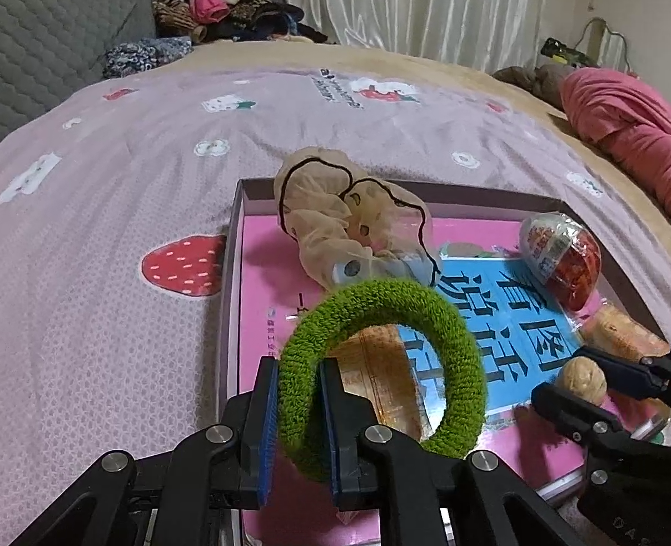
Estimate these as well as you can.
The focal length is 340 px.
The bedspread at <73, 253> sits 0.185 meters from the camera.
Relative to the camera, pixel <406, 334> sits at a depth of 0.182 meters.
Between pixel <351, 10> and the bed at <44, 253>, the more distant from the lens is pixel <351, 10>.
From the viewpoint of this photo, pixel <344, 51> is 1.033 meters away.
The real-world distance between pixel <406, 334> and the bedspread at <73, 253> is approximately 0.222 meters.
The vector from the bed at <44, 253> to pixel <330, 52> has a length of 1.096 meters.
